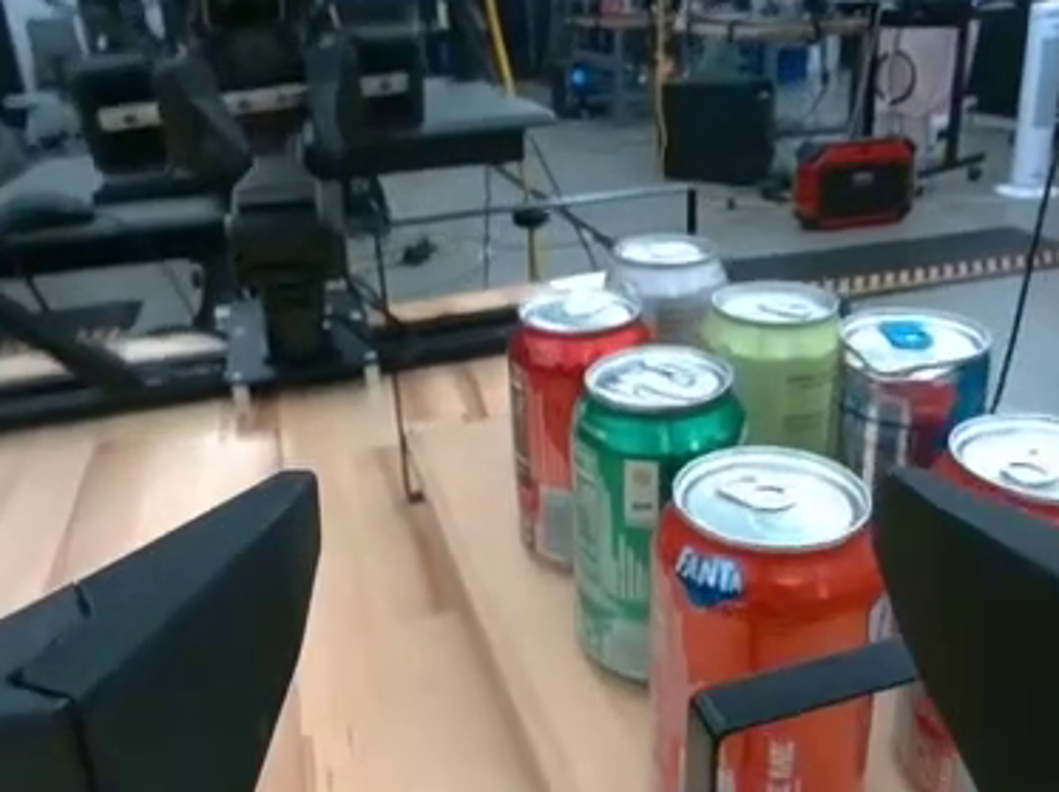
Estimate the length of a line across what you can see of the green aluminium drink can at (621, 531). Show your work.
Physical size ≈ 12.3 cm
Edges: (584, 645), (682, 348)
Size in the image = √((682 - 584)² + (645 - 348)²) = 313 px
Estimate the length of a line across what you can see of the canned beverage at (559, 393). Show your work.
Physical size ≈ 10.9 cm
Edges: (520, 510), (594, 290)
Size in the image = √((594 - 520)² + (510 - 290)²) = 232 px
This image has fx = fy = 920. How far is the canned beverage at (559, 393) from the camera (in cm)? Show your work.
Distance from the camera = focal length · physical size / size in the image = 920 · 10.9 / 232 = 43.2 cm
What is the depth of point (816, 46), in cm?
499.5
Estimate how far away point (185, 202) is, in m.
1.163
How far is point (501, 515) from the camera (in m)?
0.483
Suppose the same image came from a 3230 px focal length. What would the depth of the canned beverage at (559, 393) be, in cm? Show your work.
Distance from the camera = focal length · physical size / size in the image = 3230 · 10.9 / 232 = 151.8 cm
